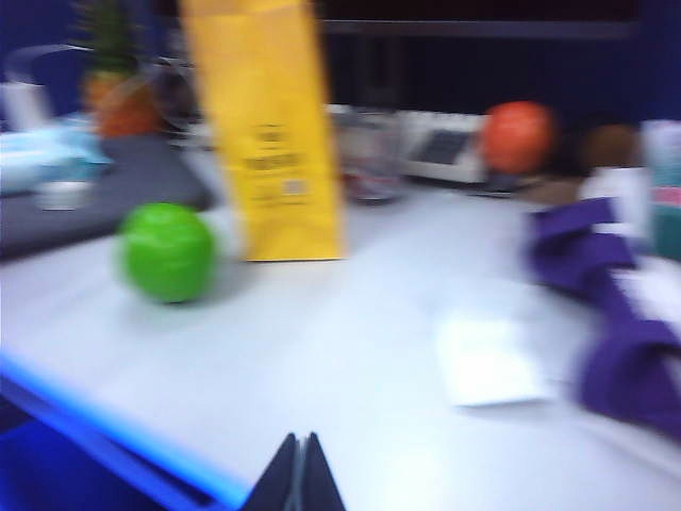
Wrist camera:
the green apple at (168,245) side-to-side offset relative to the gripper (inches): left: 5.2
the green apple at (168,245) forward separation from the gripper tips along the tool axis (inches): 10.0
